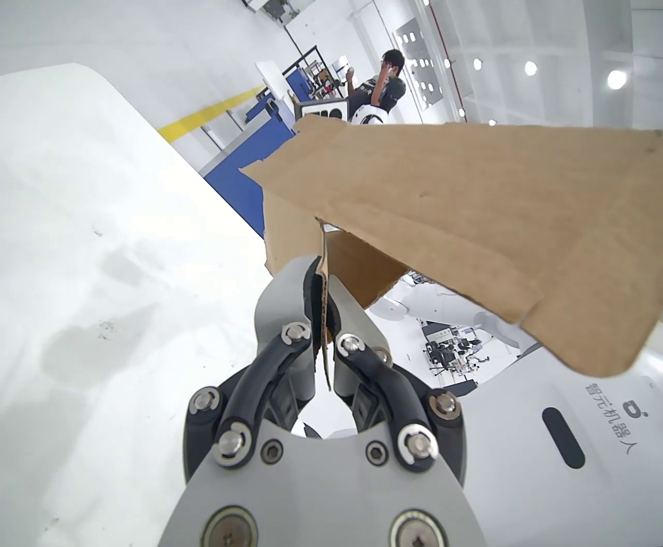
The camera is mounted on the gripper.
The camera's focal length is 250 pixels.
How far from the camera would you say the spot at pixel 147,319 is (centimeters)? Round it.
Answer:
33 cm
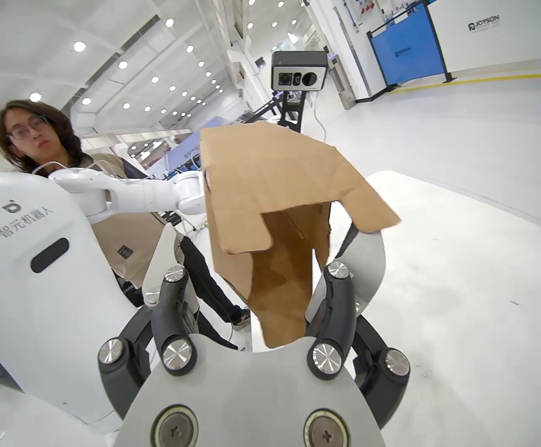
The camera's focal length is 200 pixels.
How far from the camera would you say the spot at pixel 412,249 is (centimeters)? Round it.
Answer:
43 cm
